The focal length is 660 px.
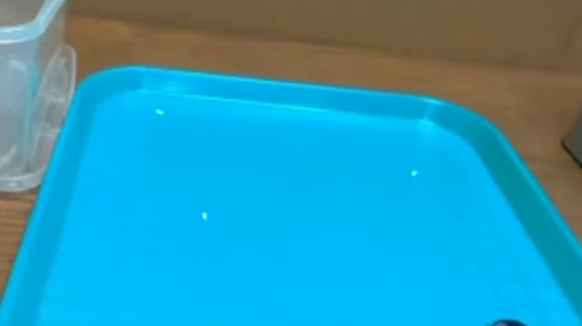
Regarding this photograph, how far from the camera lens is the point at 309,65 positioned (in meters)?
0.58

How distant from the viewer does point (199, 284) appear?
333mm

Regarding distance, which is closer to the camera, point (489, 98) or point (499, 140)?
point (499, 140)

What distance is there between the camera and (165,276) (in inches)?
13.04

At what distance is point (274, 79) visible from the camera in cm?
54.6

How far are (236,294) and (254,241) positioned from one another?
1.68 inches

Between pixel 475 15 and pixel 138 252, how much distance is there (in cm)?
41.7

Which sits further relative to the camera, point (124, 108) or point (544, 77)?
point (544, 77)

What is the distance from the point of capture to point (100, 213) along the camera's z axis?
1.177ft

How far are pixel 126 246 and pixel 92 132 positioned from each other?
0.11 meters

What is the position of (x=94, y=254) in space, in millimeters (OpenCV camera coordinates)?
(-102, 48, 333)

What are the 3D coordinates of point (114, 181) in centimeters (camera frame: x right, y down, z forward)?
(-10.6, 1.1, 38.6)

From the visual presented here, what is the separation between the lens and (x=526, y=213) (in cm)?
43.9

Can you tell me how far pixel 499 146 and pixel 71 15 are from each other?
37.5 centimetres

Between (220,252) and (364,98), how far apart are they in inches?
8.07

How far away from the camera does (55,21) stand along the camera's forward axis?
1.177 feet

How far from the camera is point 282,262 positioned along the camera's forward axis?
36.0 centimetres

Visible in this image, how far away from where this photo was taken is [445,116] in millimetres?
516

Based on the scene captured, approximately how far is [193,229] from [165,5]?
0.965ft

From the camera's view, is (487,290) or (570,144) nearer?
(487,290)

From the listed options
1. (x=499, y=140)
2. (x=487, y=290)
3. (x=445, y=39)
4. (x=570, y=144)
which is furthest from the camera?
(x=445, y=39)

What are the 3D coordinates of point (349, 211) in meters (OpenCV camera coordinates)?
(0.033, 0.028, 0.410)

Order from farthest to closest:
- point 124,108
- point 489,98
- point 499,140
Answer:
1. point 489,98
2. point 499,140
3. point 124,108
